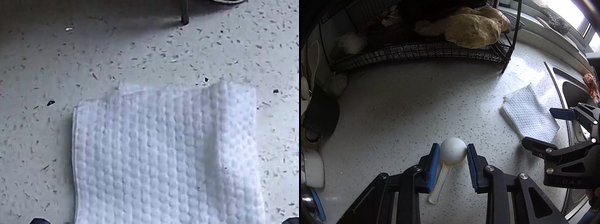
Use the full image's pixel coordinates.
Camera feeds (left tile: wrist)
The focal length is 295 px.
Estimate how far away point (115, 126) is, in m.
0.128
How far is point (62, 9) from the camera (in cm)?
16.3
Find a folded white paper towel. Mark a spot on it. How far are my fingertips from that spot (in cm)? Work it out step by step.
Where the fingertips would meet: pixel (168, 218), depth ≈ 12.9 cm
Folded white paper towel: pixel (165, 196), depth ≈ 11.9 cm
Ahead = object depth − fingertip depth = 11.9 − 12.9 = -1.0 cm
Right of the fingertips ≈ -0.2 cm
Down from the fingertips ≈ -1.3 cm
Straight-line distance = √(ahead² + right² + down²) = √((-1.0)² + (-0.2)² + (-1.3)²) = 1.7 cm
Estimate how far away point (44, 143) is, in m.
0.136
